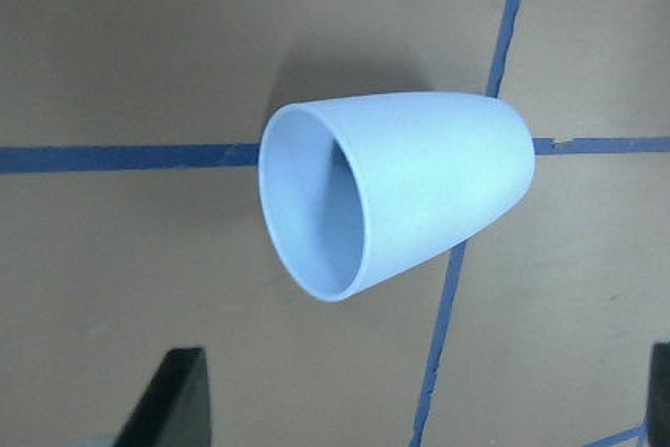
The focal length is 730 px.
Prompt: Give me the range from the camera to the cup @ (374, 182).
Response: It's 27.6 cm away.

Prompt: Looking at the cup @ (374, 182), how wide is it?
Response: The cup @ (374, 182): about 7.4 cm.

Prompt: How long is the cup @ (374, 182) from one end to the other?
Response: Roughly 12.3 cm.

